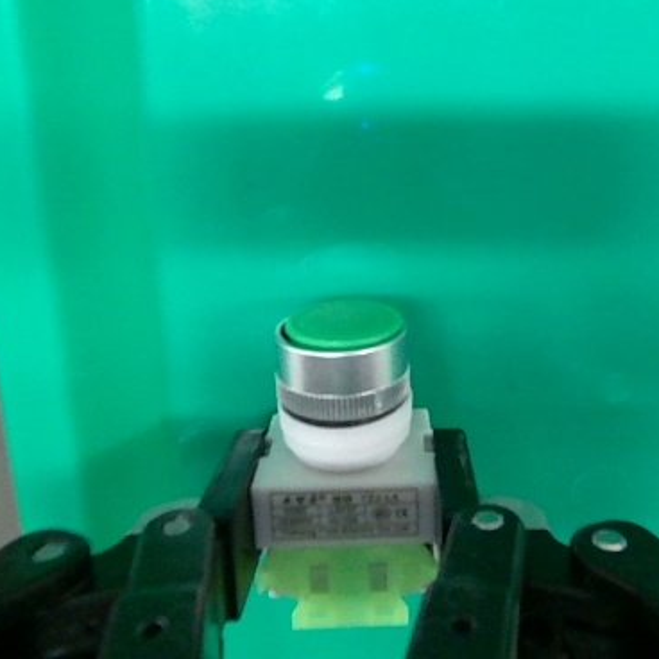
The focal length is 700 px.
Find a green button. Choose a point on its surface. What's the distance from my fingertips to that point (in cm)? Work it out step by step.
Where the fingertips would meet: pixel (352, 499), depth ≈ 16.4 cm
Green button: pixel (332, 326), depth ≈ 14.4 cm
Forward = object depth − fingertip depth = 14.4 − 16.4 = -2.0 cm
Right of the fingertips ≈ -0.3 cm
Down from the fingertips ≈ -4.4 cm
Straight-line distance = √(forward² + right² + down²) = √((-2.0)² + (-0.3)² + (-4.4)²) = 4.8 cm
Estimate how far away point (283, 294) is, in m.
0.163
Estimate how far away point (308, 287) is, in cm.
16.2
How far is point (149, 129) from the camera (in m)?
0.151
